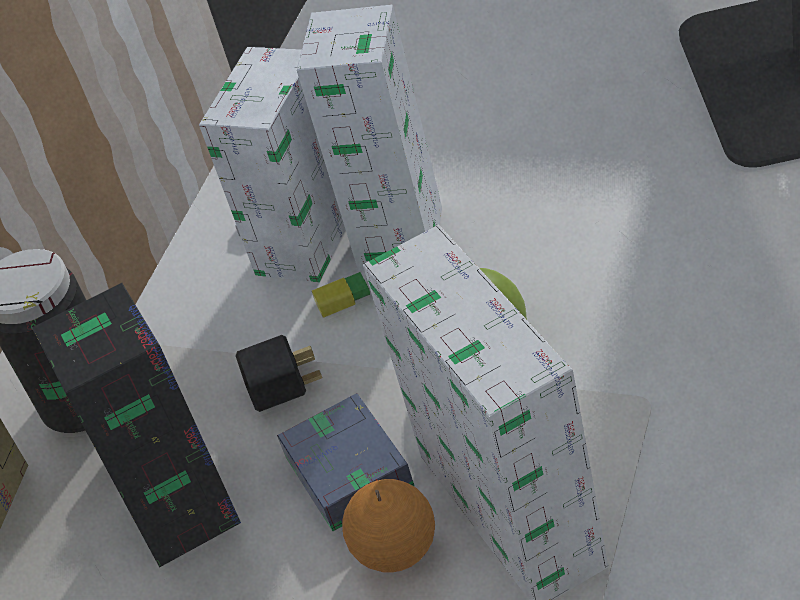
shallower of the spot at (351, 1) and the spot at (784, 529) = the spot at (784, 529)
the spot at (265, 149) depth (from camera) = 121.0 cm
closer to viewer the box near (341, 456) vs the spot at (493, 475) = the spot at (493, 475)
